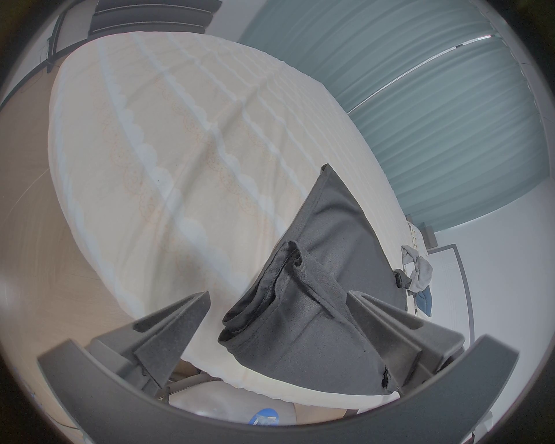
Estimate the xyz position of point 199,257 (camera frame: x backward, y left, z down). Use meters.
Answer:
(-0.104, 0.058, 0.027)

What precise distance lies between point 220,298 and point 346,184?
34.6 centimetres

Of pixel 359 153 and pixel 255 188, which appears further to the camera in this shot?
pixel 359 153

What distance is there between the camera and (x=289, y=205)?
18.5 cm

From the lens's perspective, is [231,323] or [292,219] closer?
[231,323]

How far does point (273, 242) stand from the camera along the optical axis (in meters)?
0.152

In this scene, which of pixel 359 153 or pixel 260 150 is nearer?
pixel 260 150

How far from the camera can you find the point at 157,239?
8.9 centimetres

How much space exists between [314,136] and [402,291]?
0.578 meters

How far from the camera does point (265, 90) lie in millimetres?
254

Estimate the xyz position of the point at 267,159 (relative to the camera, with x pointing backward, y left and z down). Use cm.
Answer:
(-18.6, 1.1, -8.2)

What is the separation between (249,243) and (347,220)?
0.640ft

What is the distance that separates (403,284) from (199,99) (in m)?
0.669

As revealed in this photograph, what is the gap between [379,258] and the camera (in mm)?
316

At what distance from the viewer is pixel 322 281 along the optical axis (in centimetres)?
15.7

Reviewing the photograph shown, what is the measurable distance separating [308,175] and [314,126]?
0.679 feet

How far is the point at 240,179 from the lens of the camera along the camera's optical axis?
0.150m

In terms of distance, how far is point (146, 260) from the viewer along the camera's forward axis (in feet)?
0.265

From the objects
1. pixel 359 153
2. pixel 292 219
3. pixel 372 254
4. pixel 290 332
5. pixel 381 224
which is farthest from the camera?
pixel 359 153

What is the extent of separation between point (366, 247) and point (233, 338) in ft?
0.958

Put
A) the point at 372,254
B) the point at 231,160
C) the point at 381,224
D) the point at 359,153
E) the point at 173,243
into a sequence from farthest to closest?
the point at 359,153, the point at 381,224, the point at 372,254, the point at 231,160, the point at 173,243

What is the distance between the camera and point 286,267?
0.144m

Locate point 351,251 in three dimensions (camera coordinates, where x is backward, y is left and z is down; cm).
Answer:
(-23.2, -12.4, 4.9)
